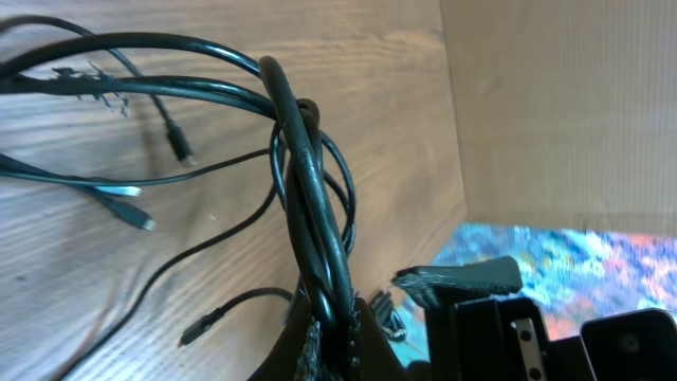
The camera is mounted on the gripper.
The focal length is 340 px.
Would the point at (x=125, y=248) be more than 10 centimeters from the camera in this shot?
Yes
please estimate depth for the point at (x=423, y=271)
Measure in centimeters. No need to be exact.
17 centimeters
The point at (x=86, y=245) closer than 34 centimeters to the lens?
Yes
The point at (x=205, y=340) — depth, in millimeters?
305 millimeters
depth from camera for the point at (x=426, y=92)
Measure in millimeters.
651 millimeters
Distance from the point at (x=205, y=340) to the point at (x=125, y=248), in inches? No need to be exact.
4 inches
